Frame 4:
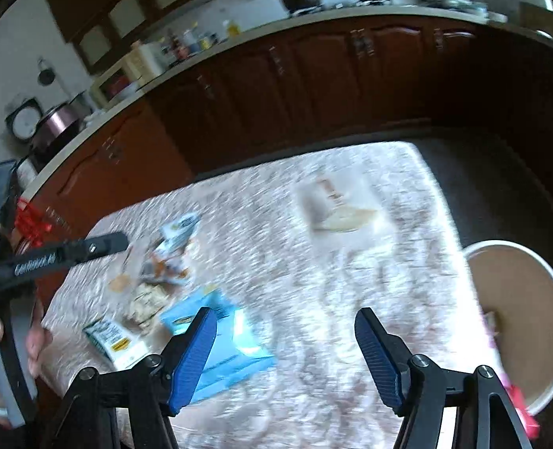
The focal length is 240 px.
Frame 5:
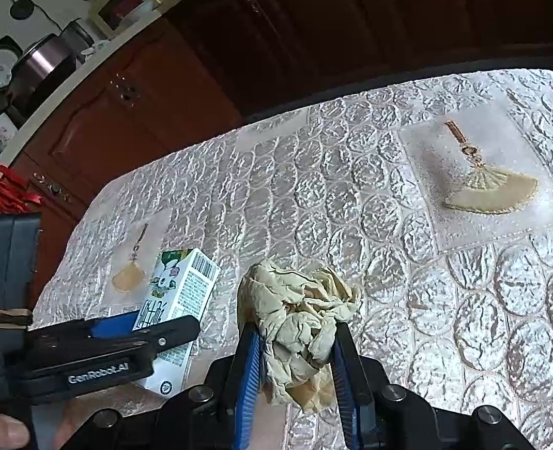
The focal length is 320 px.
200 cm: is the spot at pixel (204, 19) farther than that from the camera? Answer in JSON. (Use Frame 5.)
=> {"result": false}
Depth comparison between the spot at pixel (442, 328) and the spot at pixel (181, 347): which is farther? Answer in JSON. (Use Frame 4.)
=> {"result": "spot at pixel (442, 328)"}
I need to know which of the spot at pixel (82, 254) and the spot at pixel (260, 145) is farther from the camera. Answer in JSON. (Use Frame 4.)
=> {"result": "spot at pixel (260, 145)"}
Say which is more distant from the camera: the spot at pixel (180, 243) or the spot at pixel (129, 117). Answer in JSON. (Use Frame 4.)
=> {"result": "spot at pixel (129, 117)"}
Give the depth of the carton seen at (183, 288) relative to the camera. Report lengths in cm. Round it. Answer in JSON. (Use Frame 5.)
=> {"result_cm": 24}
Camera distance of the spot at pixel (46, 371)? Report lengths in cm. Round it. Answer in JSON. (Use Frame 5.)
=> {"result_cm": 11}
